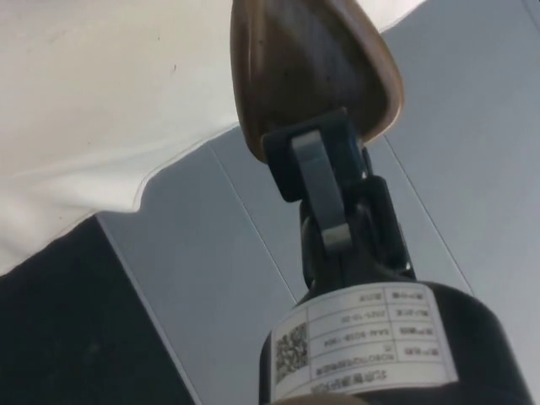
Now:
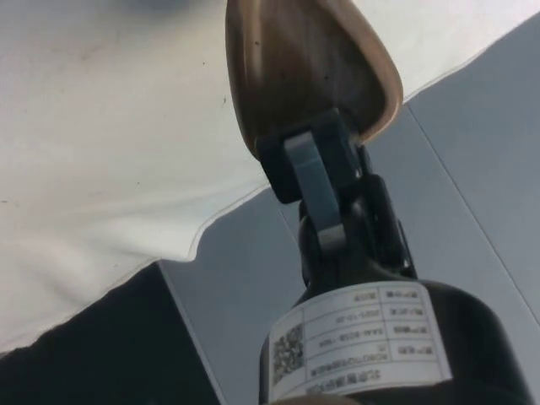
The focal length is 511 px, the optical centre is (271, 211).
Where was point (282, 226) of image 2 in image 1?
[217, 170]
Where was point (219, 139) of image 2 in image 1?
[166, 101]
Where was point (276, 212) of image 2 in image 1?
[211, 156]
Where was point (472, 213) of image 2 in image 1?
[394, 156]
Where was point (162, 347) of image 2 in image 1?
[99, 290]
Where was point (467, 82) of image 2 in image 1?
[392, 29]
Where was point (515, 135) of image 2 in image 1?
[434, 82]
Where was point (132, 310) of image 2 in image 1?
[67, 256]
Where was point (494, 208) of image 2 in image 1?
[414, 152]
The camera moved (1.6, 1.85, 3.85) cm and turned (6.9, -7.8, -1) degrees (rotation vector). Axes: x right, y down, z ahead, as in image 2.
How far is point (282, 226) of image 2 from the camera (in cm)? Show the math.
Same point in image 1: (217, 170)
Lens distortion: small
Without the rotation = (217, 170) rotated by (-6.9, 7.8, 1) degrees = (287, 231)
Parallax in x = 287 - 282 = 5 px, too small to triangulate
Depth by eye ~ 138.4 cm
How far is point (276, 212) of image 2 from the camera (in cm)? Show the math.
Same point in image 1: (211, 156)
Lens distortion: small
Without the rotation = (211, 156) rotated by (-6.9, 7.8, 1) degrees = (281, 218)
Parallax in y = 218 - 212 = 6 px, too small to triangulate
Depth by eye ~ 138.3 cm
